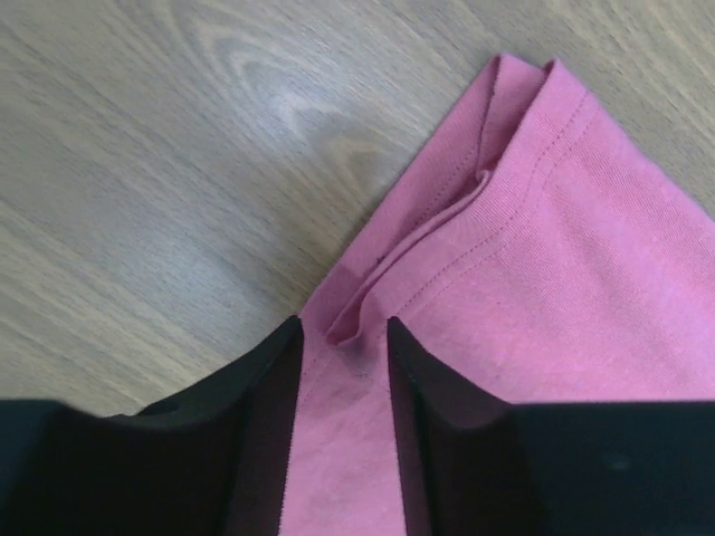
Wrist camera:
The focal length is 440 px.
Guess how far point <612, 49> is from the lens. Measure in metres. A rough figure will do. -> Estimated at 0.15 m.
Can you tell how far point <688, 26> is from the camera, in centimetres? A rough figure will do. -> Estimated at 15 cm.
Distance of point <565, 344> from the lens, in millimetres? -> The depth is 172 mm.
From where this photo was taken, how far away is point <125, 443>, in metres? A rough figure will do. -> Roughly 0.04 m.
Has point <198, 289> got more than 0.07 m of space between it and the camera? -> Yes
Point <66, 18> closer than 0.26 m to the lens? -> Yes
